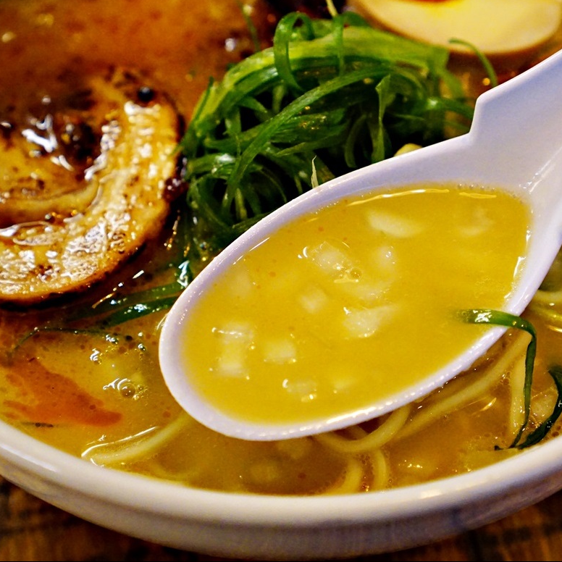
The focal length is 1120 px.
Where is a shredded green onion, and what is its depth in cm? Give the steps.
Pixel: (313, 118)
Edge pixels: (185, 177), (483, 59)
Size in the image = √((483 − 185)² + (177 − 59)²) = 321 px
True size ≈ 6.8 cm
Distance from the camera = focal length × true size ÷ size in the image = 1120 × 6.8 ÷ 321 = 23.7 cm
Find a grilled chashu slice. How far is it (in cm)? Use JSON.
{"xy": [42, 186], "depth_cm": 24.3}
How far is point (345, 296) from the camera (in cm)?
20.7
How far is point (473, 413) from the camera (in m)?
0.217
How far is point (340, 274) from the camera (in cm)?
20.9
